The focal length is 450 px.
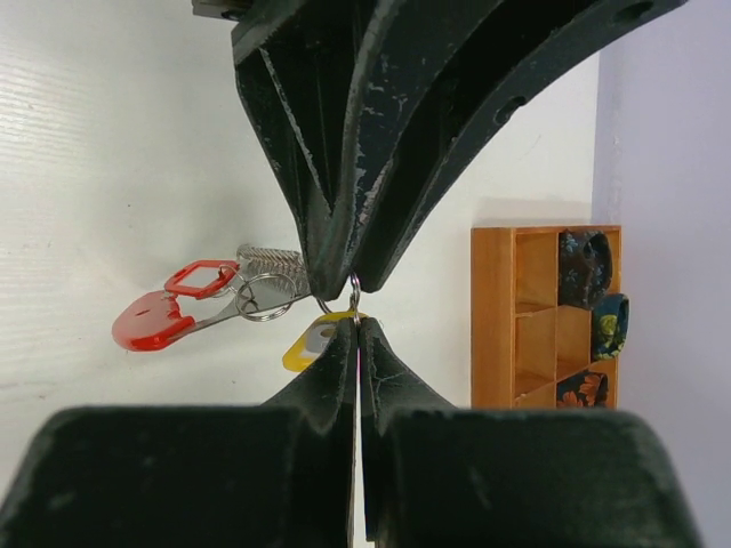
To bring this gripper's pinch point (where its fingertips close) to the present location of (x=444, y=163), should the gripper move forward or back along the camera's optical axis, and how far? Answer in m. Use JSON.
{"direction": "back", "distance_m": 0.031}

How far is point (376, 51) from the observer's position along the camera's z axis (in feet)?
0.254

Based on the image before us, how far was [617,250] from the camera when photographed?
576 mm

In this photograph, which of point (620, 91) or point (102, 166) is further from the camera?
point (620, 91)

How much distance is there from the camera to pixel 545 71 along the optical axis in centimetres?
9.9

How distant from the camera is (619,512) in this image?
1.15 inches

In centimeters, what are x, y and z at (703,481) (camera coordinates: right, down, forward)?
(41.6, 25.3, 54.4)

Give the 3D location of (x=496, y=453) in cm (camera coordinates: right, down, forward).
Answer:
(0.9, 1.3, 3.2)

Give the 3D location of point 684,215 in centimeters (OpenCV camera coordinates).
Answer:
(40.1, -7.6, 55.4)

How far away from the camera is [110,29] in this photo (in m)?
0.243

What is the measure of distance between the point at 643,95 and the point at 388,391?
0.674m

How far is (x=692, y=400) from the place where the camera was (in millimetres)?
550

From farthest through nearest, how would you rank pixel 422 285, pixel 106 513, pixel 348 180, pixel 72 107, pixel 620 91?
1. pixel 620 91
2. pixel 422 285
3. pixel 72 107
4. pixel 348 180
5. pixel 106 513

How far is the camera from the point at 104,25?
241mm

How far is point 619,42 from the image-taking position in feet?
2.002

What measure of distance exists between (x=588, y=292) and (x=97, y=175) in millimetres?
450

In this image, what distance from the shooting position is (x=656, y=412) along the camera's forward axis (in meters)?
0.583

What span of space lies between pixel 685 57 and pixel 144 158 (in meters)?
0.637

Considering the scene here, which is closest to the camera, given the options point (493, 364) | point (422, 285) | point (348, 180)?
point (348, 180)

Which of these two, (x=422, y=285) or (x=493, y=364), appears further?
(x=493, y=364)

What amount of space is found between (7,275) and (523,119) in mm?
488

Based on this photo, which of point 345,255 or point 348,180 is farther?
point 345,255

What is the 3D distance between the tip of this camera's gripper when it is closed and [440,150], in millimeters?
63

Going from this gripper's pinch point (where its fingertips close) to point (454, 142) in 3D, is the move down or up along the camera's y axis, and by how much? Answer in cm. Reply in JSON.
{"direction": "up", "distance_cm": 5.1}

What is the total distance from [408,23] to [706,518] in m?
0.711

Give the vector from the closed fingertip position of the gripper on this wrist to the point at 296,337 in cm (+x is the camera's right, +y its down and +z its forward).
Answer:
(-4.9, 2.9, 18.1)

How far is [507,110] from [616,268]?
549mm
